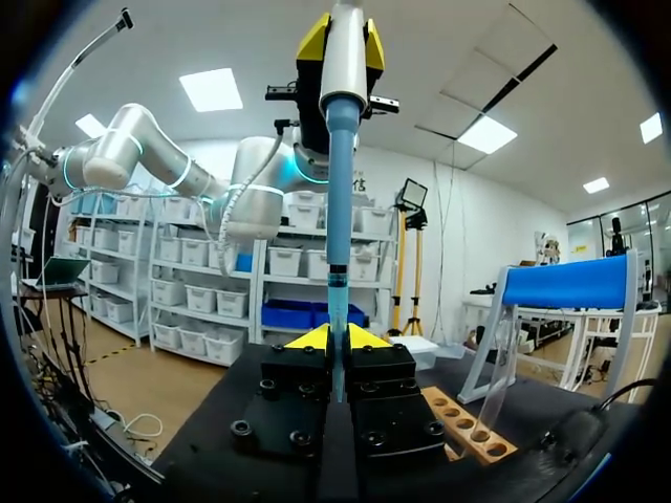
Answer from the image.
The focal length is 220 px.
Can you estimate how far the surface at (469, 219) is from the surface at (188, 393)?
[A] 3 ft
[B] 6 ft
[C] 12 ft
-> [C] 12 ft
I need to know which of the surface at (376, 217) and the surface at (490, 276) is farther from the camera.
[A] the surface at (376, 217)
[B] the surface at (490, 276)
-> [B] the surface at (490, 276)
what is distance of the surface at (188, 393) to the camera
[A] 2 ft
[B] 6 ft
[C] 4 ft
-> [C] 4 ft
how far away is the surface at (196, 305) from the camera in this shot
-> 5 ft.
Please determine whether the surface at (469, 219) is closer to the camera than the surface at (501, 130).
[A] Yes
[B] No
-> [B] No
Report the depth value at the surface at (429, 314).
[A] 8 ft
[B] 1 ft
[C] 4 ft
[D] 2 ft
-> [A] 8 ft
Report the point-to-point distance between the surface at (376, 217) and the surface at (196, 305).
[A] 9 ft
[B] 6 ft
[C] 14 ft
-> [B] 6 ft
